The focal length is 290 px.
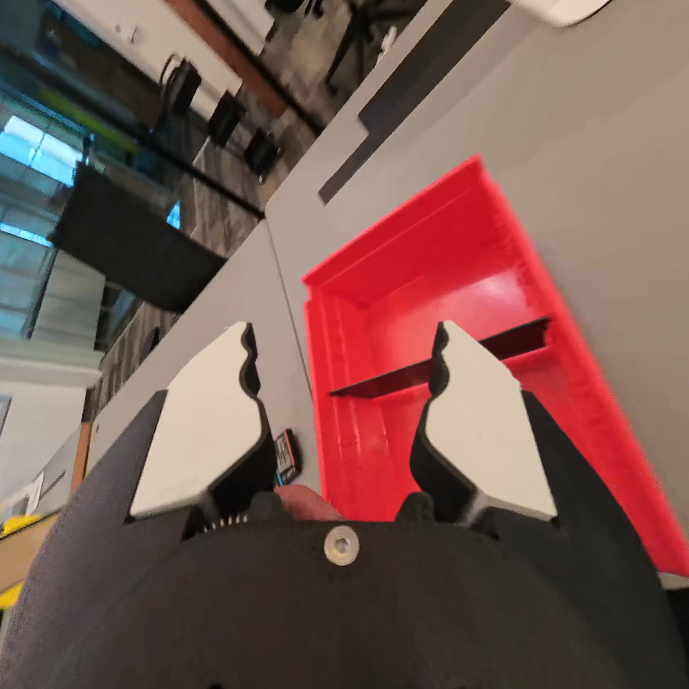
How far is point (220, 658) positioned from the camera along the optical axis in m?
0.038

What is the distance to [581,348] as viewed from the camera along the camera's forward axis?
0.161m

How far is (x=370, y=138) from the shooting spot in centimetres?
48.7

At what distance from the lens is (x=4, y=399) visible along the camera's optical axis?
11.750ft

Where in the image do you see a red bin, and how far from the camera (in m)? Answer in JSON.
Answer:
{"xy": [391, 283], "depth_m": 0.365}

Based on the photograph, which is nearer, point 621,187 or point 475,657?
point 475,657

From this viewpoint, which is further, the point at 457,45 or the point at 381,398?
the point at 457,45

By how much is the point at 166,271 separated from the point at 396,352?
3.192 feet

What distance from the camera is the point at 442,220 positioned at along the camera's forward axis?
0.284 metres

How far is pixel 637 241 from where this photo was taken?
237mm

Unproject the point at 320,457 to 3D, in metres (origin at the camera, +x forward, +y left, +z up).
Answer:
(0.268, 0.022, -0.105)

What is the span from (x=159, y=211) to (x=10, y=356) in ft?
8.518

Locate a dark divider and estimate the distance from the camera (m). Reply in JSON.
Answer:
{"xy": [388, 384], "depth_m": 0.300}

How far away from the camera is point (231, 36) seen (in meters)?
1.386

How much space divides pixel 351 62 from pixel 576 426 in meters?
2.509

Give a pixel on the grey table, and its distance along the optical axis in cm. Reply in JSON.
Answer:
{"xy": [559, 149], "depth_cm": 29.3}

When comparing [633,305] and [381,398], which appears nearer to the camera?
[633,305]

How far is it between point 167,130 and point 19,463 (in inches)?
193.98

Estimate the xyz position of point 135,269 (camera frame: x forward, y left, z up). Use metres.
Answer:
(1.011, 0.732, 0.263)

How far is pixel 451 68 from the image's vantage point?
0.408 m
